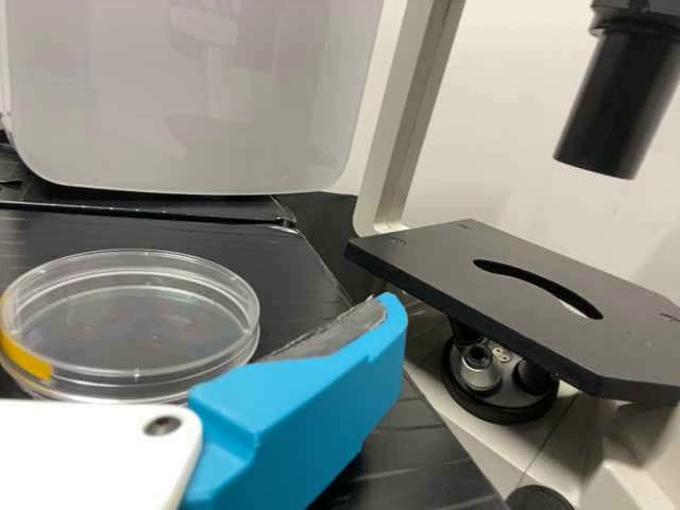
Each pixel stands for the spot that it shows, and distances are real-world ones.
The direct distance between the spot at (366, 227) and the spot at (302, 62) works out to 10.6cm.
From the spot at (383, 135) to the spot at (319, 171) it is 5.7cm.
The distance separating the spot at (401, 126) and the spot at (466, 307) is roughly 12.6cm.
